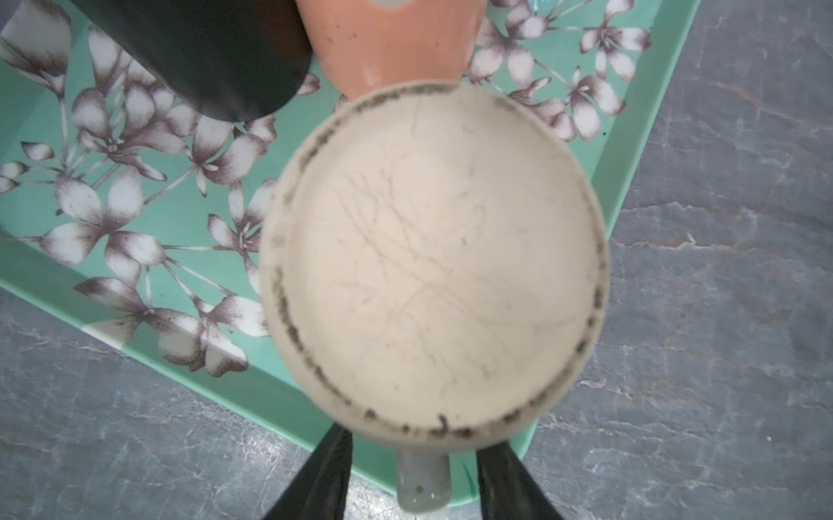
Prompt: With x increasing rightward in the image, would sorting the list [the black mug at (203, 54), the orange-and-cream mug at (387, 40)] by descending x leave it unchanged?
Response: no

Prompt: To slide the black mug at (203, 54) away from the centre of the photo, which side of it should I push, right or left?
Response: right

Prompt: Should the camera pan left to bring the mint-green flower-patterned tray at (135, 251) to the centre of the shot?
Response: yes

